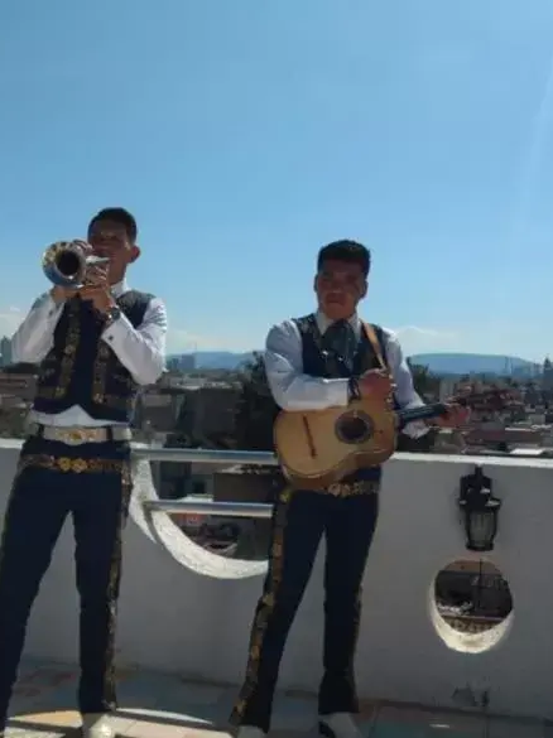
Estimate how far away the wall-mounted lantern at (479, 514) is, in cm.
361.5
